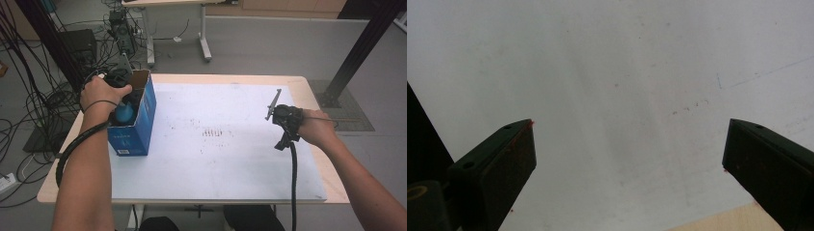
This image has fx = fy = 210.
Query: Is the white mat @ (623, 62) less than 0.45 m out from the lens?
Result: yep
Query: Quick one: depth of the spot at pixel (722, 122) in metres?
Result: about 0.210 m
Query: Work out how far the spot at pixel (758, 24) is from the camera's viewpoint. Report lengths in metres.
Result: about 0.186 m
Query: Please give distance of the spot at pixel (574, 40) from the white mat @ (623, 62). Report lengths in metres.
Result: about 0.048 m
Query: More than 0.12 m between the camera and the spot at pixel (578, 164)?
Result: yep
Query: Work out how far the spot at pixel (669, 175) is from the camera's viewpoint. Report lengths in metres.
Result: about 0.224 m
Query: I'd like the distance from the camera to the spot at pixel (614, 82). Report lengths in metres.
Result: about 0.198 m
